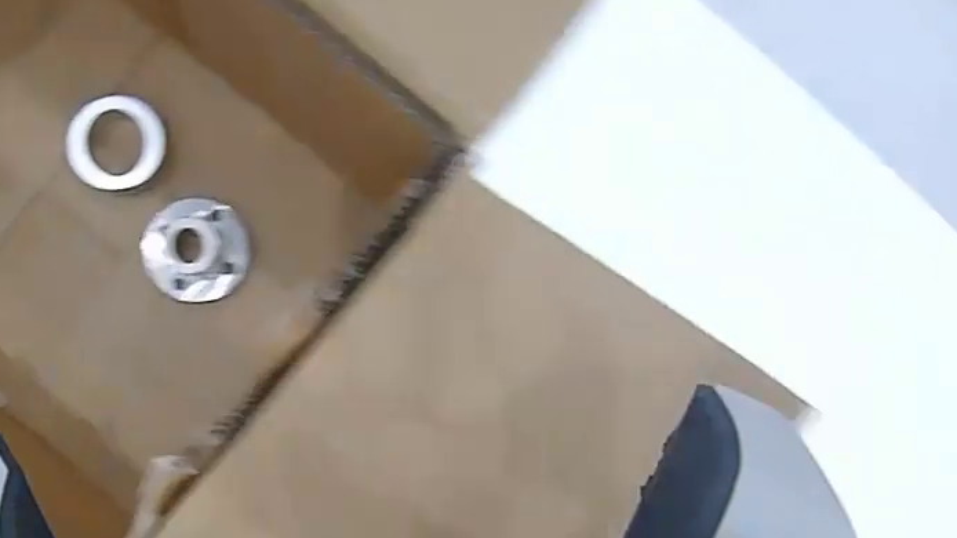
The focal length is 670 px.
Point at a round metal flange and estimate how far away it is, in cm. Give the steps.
Location: (195, 244)
Edge pixels: (155, 282), (239, 219)
Apparent size = sqrt((239 - 155)**2 + (282 - 219)**2) = 105 px
True size ~ 5.7 cm
Depth = focal length * true size / apparent size = 670 * 5.7 / 105 = 36.4 cm
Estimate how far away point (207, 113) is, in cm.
36.7
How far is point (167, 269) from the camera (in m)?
0.362
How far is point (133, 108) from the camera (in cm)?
35.6
